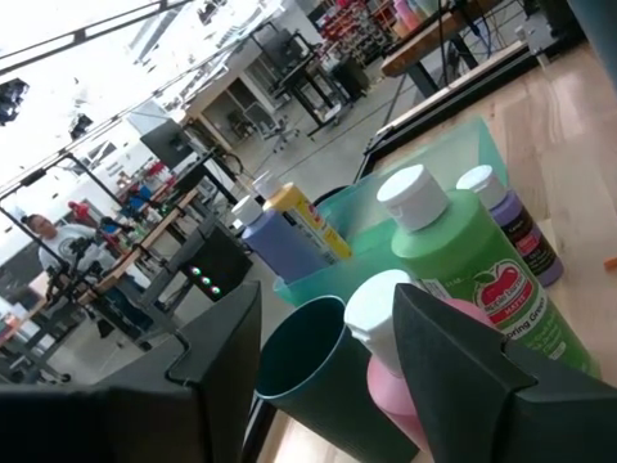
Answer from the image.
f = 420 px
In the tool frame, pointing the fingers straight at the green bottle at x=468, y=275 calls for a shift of 68 mm right and 27 mm down.
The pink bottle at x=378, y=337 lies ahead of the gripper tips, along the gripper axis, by 10 mm.
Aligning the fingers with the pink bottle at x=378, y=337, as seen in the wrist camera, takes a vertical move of 16 mm down.
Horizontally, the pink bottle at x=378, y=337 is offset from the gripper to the right.
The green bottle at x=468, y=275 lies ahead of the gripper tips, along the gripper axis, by 77 mm.
